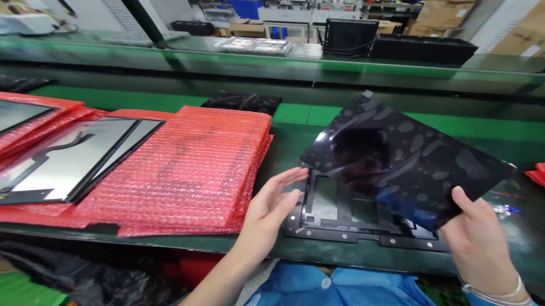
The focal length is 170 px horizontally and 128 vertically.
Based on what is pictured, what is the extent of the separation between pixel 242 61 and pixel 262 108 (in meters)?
0.574

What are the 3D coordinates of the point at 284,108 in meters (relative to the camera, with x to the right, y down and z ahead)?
(0.041, -0.189, 0.534)

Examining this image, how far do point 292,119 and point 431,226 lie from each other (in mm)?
431

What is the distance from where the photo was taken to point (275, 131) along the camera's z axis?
1.468 ft

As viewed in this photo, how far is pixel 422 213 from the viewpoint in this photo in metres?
0.193

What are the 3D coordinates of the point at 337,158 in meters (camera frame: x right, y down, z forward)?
(0.095, 0.012, 0.230)

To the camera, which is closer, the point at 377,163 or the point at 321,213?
the point at 377,163

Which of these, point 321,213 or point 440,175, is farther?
point 321,213

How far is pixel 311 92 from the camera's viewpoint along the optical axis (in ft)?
1.969

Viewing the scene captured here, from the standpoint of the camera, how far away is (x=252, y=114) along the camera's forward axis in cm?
37.8

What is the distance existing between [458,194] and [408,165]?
0.075m

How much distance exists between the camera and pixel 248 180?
0.303 metres

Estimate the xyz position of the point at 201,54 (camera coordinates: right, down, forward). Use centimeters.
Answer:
(-36.3, -69.3, 97.0)

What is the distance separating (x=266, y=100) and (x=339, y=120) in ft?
1.328

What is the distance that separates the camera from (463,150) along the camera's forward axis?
163 millimetres

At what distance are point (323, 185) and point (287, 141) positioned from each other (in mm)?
168

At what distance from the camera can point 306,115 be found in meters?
0.505

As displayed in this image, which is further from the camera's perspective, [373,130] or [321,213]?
[321,213]

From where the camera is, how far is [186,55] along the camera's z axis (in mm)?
1015

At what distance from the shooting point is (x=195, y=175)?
0.955 feet

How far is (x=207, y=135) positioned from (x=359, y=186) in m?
0.294
